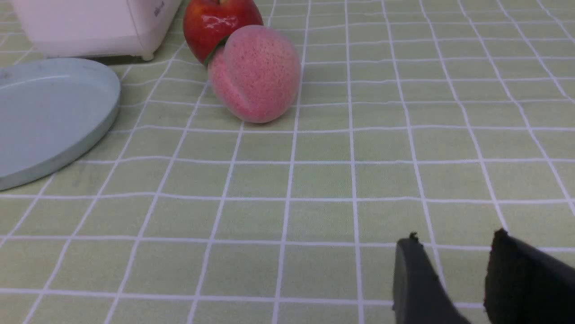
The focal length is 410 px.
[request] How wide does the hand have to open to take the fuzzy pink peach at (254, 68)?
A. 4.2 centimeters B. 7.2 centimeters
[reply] B.
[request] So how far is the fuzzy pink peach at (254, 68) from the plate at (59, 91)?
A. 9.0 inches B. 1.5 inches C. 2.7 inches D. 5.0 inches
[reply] A.
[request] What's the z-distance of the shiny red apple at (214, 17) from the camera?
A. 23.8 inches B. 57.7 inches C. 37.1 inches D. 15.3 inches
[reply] D.
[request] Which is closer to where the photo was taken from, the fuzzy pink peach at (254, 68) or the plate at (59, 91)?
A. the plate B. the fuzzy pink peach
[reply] B.
